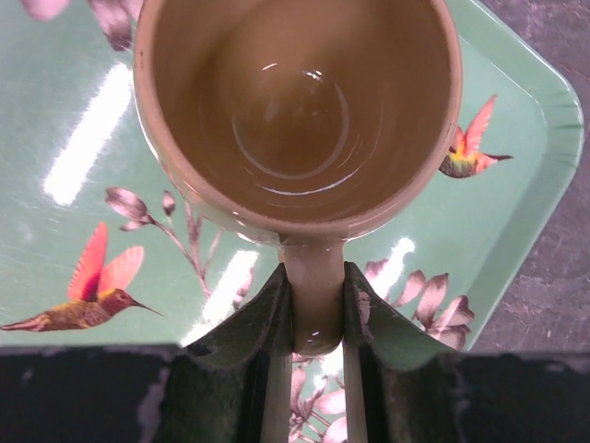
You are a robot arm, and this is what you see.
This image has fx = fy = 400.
Okay, the surface at x=196, y=80 versus the surface at x=1, y=423: which one's closer to the camera? Answer: The surface at x=1, y=423
Which is farther out, the surface at x=536, y=185 or the surface at x=28, y=233? Answer: The surface at x=536, y=185
What's the depth to the surface at x=554, y=157? (in centimetres) Answer: About 23 cm
What depth would a depth sensor at the camera report for the surface at x=130, y=46? (in centimetres) Answer: About 17 cm
What's the camera's distance to the surface at x=160, y=297? (in centimetres) Answer: About 20 cm
